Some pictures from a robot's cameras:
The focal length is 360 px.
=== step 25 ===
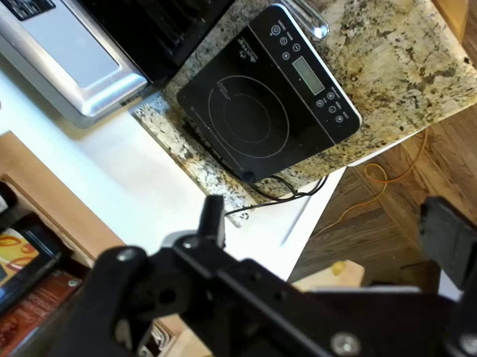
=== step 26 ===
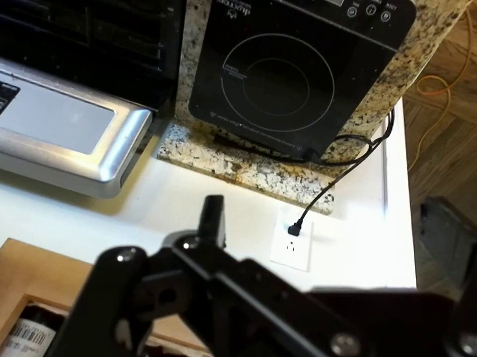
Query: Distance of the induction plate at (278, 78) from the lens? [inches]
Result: 25.1 inches
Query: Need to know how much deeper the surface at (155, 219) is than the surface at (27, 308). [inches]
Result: 16.0 inches
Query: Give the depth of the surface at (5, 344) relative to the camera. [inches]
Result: 12.0 inches
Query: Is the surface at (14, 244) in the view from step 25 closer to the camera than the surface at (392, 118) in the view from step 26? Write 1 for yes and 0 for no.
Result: 1
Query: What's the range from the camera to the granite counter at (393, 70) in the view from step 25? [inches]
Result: 26.0 inches
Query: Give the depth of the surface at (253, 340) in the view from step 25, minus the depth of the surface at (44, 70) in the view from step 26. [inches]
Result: -24.6 inches
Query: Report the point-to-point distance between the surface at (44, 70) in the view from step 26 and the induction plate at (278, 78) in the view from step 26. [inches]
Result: 17.5 inches
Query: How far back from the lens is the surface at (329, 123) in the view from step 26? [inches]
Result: 27.0 inches
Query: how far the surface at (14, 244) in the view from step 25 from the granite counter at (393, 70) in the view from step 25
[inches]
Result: 26.0 inches
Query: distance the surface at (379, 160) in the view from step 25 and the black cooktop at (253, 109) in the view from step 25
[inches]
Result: 49.7 inches
